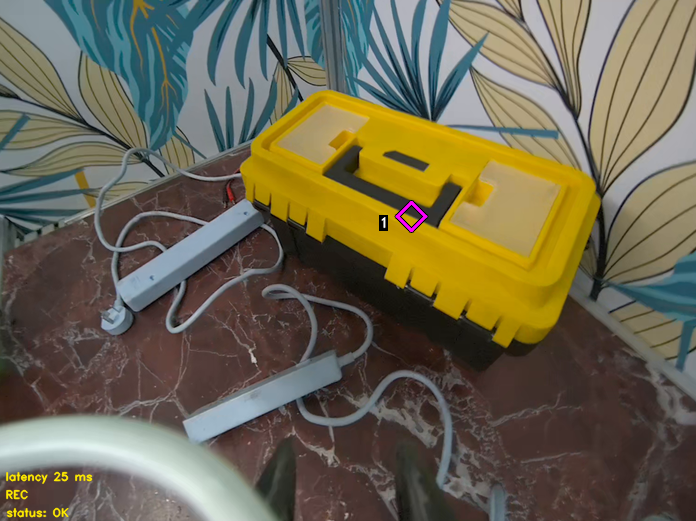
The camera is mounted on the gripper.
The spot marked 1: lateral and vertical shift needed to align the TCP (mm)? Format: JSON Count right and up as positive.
{"right_mm": 60, "up_mm": 5}
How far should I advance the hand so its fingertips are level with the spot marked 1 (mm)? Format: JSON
{"result_mm": 214}
